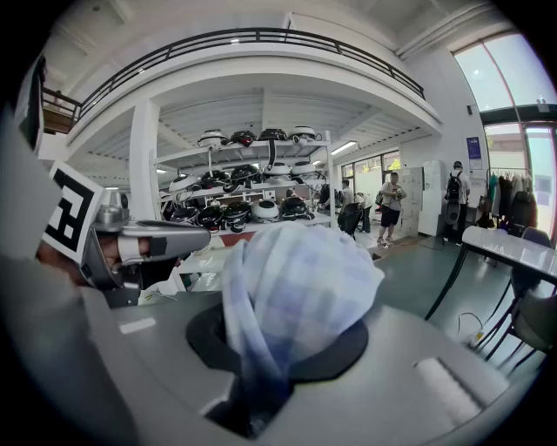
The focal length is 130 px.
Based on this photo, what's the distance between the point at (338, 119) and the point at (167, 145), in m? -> roughly 3.95m
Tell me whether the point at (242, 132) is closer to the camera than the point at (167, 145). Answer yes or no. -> yes
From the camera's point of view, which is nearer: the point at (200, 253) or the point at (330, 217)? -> the point at (330, 217)
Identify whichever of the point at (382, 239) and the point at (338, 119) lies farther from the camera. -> the point at (382, 239)
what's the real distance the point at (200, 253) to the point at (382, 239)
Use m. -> roughly 3.67m
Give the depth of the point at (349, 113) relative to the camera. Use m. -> roughly 2.00m
